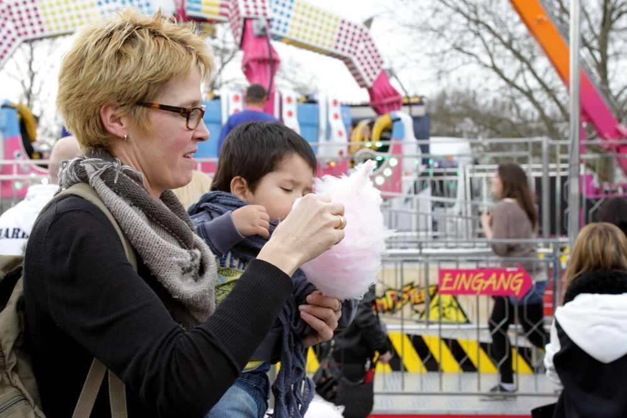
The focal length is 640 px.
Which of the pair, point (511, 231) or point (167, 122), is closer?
point (167, 122)

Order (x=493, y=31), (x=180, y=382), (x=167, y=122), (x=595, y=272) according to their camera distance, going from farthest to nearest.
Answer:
(x=493, y=31) → (x=595, y=272) → (x=167, y=122) → (x=180, y=382)

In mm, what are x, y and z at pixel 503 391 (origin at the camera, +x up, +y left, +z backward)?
(-1430, -1489, -5023)

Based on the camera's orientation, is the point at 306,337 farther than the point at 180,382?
Yes

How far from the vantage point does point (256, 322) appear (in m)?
1.23

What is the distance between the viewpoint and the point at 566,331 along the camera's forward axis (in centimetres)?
293

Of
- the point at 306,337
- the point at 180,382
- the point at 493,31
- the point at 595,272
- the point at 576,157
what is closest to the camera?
the point at 180,382

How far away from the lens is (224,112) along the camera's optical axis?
9.98 m

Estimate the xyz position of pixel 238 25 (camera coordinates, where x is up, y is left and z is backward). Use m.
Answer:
(2.74, 1.12, -9.59)

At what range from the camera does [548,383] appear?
538 centimetres

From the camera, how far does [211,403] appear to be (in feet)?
3.94

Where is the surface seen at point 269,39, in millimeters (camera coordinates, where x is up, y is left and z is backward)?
(2446, 631, -9297)

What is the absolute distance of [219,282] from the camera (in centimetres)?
185

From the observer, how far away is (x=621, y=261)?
128 inches

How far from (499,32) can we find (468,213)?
13.1m

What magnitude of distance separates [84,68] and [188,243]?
430mm

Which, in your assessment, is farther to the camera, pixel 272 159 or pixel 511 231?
pixel 511 231

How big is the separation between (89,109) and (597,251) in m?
2.74

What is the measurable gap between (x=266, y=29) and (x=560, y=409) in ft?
24.2

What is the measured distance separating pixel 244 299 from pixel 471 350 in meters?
4.86

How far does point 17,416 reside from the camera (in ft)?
4.06

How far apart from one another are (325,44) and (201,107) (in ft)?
29.5

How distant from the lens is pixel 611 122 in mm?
9203
